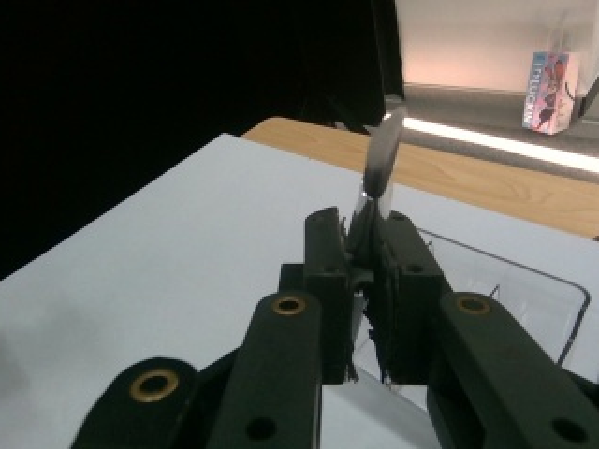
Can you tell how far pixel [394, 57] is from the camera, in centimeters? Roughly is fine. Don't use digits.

one hundred eighty-eight centimetres

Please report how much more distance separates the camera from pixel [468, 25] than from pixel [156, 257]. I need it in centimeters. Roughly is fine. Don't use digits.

one hundred twelve centimetres

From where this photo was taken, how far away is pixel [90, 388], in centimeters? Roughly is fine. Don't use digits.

thirty-five centimetres

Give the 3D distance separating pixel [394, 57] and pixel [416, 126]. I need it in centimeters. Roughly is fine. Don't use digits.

thirty-five centimetres

